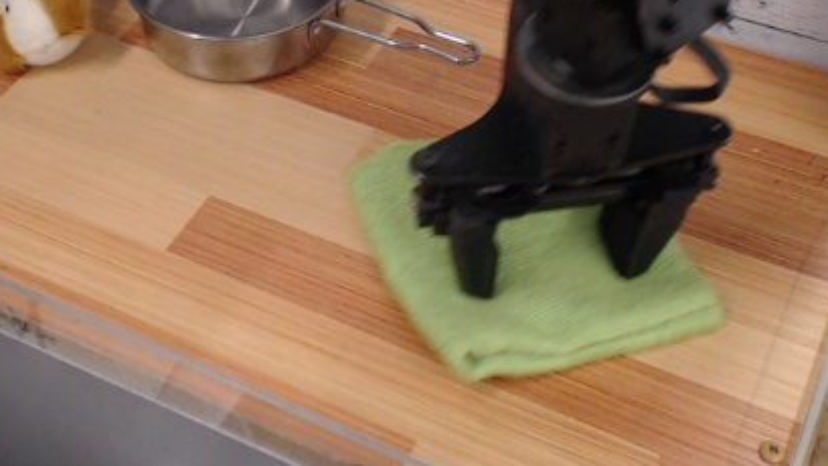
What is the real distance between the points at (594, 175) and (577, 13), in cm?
7.0
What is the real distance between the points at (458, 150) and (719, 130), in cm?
8.4
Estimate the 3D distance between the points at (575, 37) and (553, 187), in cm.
7.8
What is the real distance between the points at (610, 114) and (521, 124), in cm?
3.7
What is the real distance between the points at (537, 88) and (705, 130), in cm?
7.4
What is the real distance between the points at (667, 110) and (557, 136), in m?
0.051
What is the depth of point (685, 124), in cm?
39.3
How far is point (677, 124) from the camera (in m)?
0.393
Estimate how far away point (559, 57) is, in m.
0.347
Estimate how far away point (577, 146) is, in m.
0.372
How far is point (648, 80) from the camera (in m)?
0.346
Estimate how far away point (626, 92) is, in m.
0.342
